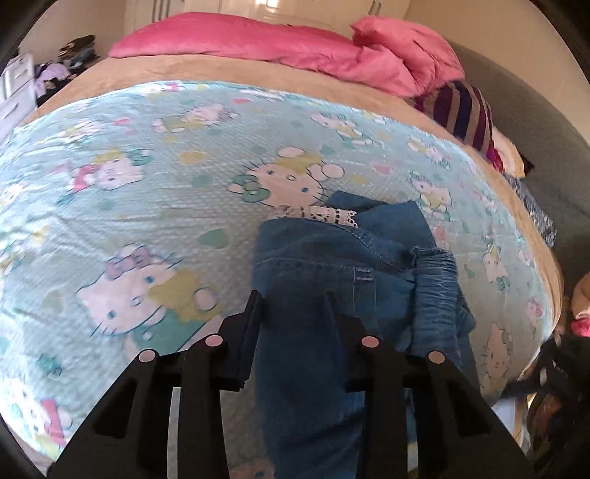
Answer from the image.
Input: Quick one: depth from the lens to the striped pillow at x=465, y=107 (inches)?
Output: approximately 23.5in
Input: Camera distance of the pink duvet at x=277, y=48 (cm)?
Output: approximately 54.7cm
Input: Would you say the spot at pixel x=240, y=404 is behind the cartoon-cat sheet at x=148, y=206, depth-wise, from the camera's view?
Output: no
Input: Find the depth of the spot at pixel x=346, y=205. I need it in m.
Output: approximately 0.208m
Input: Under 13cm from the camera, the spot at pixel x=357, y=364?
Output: yes
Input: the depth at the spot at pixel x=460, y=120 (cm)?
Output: approximately 61.9cm
